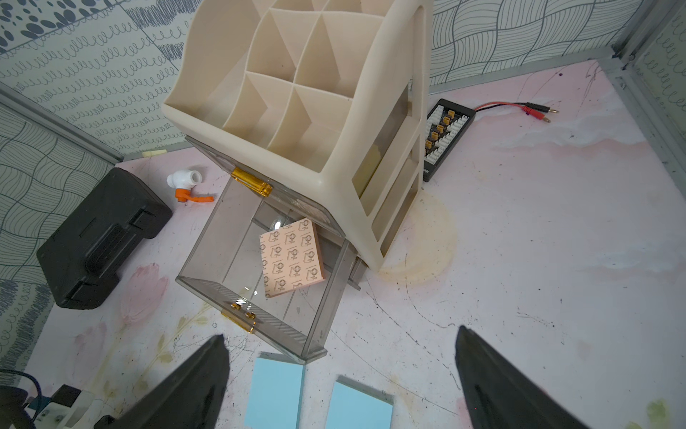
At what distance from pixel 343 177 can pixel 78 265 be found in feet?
1.959

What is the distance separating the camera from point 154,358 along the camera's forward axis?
1.343 ft

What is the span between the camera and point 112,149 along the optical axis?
68.0 centimetres

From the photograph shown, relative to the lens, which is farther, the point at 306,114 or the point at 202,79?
the point at 202,79

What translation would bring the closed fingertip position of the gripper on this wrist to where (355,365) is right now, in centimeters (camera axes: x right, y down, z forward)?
(2.2, 14.6, 23.2)

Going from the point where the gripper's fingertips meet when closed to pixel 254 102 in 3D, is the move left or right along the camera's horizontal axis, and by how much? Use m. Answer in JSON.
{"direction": "left", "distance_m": 0.073}

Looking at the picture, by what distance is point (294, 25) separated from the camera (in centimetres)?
19.0

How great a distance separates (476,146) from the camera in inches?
15.83

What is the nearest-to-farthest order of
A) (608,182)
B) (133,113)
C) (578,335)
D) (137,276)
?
(578,335) → (608,182) → (137,276) → (133,113)

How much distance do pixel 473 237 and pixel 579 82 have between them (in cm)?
31.3

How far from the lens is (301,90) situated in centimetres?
16.9

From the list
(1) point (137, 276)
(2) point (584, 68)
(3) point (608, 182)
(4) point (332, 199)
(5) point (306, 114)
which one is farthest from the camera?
(1) point (137, 276)

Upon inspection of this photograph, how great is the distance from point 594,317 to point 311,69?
397mm

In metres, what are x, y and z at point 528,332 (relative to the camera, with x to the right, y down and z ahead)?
(0.229, 0.138, 0.290)

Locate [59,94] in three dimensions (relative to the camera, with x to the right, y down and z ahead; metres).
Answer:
(-0.614, -0.236, 0.524)

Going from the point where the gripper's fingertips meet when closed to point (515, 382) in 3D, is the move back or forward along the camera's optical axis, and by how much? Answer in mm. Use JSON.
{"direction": "back", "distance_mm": 28}

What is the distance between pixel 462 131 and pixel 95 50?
0.674 meters

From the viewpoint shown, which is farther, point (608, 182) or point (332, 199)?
point (608, 182)

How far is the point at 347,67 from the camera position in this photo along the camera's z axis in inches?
7.69

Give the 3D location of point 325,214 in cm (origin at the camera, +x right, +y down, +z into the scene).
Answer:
(-1.0, 0.3, 18.0)

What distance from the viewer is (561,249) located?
0.314 m

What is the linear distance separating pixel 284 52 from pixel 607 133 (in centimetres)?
46.8

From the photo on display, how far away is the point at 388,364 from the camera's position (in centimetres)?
31.7

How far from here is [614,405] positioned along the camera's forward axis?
0.817 feet

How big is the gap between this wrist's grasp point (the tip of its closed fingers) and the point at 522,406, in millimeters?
57

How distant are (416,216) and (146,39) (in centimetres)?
54.7

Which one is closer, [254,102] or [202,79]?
[254,102]
